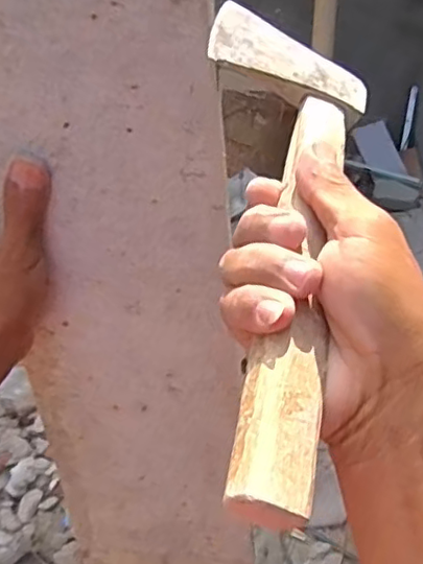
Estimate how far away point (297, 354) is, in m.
0.287
